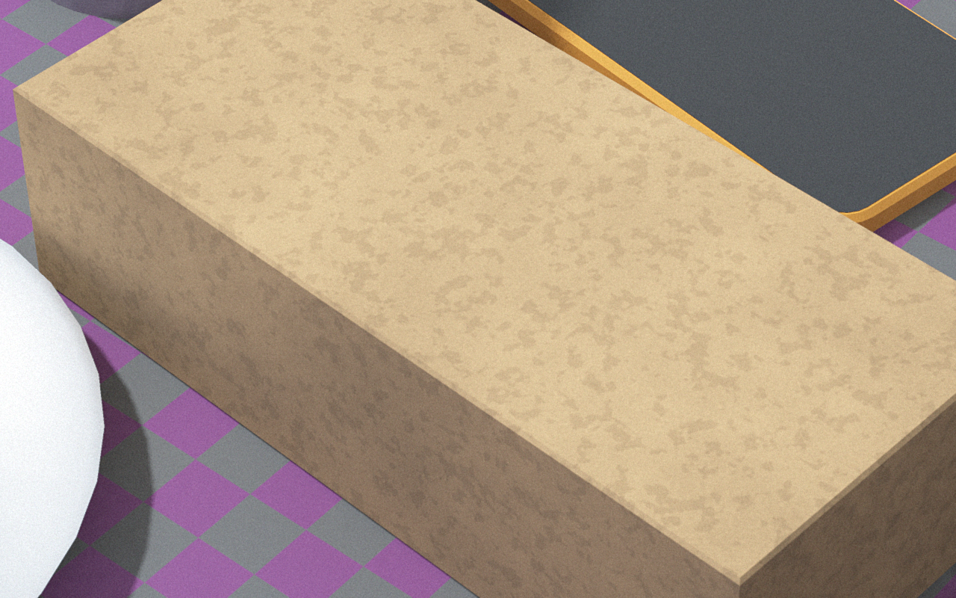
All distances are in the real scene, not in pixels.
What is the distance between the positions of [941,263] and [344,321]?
0.160m

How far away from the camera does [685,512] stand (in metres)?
0.521

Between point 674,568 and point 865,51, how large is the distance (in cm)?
21.2

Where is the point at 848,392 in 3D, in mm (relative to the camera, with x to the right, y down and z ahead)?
(70, 18, 543)

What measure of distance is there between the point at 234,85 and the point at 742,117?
13.2 centimetres

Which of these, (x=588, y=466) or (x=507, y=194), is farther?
(x=507, y=194)

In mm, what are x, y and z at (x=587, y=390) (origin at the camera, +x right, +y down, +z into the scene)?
(21, 17, 544)

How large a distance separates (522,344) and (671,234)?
43 millimetres

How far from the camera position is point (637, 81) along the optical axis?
0.687m

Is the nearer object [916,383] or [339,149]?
[916,383]

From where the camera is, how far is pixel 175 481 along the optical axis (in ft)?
1.980

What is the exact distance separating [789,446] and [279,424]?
0.397 ft

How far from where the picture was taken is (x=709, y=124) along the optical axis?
675 millimetres

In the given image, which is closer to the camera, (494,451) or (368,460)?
(494,451)

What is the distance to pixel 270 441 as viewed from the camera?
1.998ft

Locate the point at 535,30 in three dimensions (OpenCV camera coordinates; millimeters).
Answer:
(14, -66, 710)

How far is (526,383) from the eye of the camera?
54.5 centimetres

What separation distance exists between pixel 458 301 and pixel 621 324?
0.032 metres

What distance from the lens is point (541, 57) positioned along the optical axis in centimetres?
61.7

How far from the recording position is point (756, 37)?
0.698 meters

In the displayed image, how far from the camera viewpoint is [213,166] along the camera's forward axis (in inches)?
23.27
